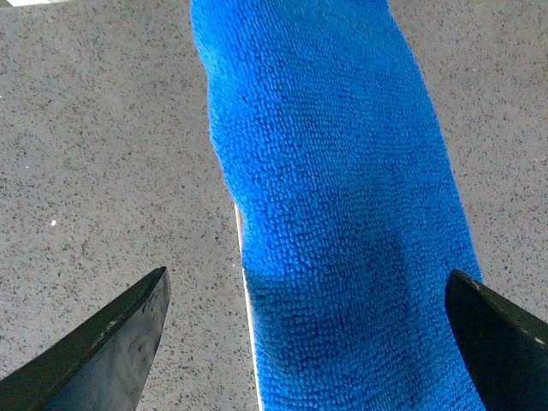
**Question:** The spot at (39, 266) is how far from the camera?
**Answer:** Approx. 250 millimetres.

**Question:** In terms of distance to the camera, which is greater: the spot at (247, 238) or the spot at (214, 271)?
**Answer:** The spot at (214, 271).

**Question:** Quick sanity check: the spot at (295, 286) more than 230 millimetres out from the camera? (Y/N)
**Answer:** N.

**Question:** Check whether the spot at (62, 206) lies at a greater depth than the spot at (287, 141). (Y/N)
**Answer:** Y.

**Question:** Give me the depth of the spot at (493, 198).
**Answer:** Approx. 271 millimetres.

